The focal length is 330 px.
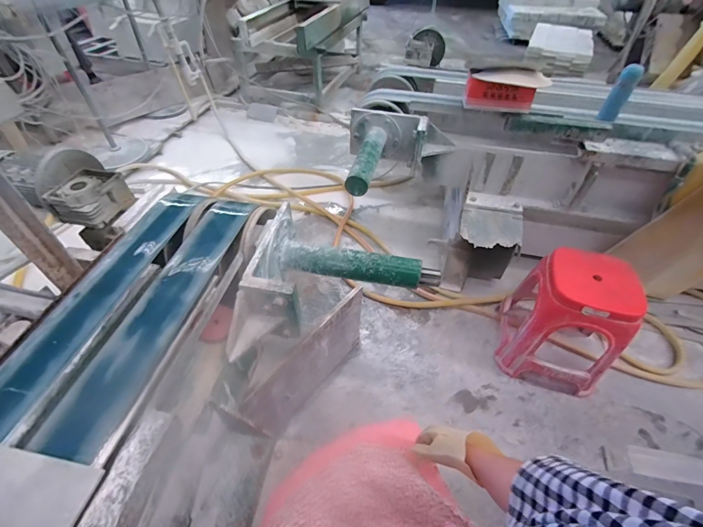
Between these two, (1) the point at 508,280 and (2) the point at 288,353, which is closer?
(2) the point at 288,353

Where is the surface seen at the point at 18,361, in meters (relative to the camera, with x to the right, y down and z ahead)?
(-0.625, 0.183, 0.629)

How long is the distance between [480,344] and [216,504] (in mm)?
1172

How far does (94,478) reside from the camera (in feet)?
1.651

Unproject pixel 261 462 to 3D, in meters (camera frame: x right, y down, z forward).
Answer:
(-0.224, 0.496, 0.835)

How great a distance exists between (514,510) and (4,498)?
2.251 feet

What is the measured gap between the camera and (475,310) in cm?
166.0

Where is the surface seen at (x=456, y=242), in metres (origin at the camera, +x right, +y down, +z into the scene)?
(0.488, -0.099, 1.551)

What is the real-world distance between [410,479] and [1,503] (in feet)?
1.985

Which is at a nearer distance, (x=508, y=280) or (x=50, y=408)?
(x=50, y=408)

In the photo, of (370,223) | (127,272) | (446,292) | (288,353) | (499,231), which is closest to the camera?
(127,272)

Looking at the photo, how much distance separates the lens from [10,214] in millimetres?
690

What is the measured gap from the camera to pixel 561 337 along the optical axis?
1595 mm

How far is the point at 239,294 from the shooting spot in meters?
0.818

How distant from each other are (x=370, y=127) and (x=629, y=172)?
1.056 meters

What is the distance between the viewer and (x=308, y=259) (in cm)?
97.0

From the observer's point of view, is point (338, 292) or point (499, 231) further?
point (338, 292)

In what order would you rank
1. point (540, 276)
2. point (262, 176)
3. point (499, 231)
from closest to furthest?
point (540, 276) → point (499, 231) → point (262, 176)

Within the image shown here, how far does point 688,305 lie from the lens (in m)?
1.721

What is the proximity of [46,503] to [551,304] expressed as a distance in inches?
52.57

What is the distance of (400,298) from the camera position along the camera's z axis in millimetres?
1699

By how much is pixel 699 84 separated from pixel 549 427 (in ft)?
5.437

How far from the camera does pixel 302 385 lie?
122.0cm
